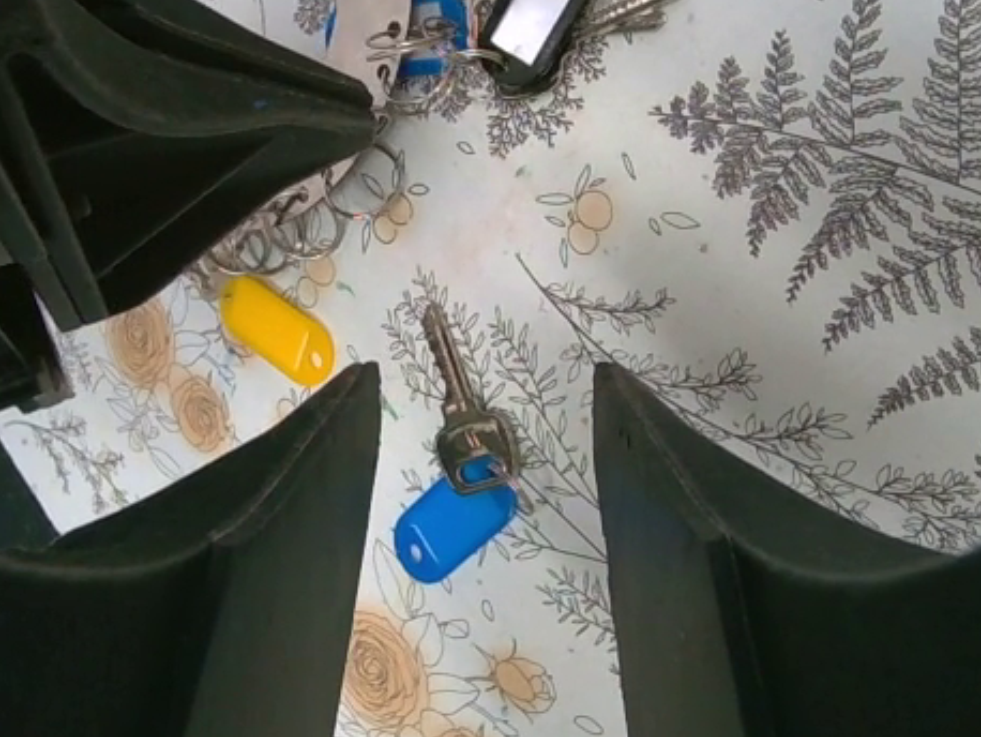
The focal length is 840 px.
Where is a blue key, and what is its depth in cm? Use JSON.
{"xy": [440, 532], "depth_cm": 23.8}
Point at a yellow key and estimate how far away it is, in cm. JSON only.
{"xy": [260, 316], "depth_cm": 26.9}
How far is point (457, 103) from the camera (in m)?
0.224
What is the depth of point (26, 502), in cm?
37.6
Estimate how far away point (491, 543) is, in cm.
23.4
